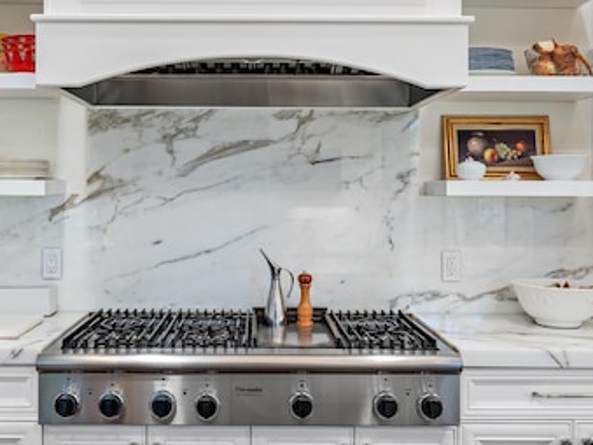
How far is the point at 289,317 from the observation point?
2659mm

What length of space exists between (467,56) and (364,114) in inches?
21.4

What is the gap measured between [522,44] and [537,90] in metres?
0.40

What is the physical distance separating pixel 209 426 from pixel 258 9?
3.86 feet

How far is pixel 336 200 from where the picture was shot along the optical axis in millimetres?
2773

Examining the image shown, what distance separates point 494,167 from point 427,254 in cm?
39

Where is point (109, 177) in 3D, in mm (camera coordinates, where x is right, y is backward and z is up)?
(-678, -2721, 162)

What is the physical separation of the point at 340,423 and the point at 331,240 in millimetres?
814

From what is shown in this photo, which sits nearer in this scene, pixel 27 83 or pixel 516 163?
pixel 27 83

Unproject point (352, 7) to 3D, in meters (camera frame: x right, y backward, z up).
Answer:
(0.16, -2.16, 0.61)

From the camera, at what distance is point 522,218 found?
9.31 ft

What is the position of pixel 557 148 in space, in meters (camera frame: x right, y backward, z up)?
(0.95, -2.84, 0.27)

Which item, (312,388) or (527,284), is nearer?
(312,388)

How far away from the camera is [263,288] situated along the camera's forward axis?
9.09 feet

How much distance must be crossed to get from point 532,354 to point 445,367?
0.26m

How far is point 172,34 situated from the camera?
2.13 metres

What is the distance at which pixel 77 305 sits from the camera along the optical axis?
2729mm

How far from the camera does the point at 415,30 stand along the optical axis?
7.10 feet

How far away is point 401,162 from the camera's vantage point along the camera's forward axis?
2788 mm

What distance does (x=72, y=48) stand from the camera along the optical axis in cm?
211

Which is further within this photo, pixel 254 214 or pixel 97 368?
pixel 254 214
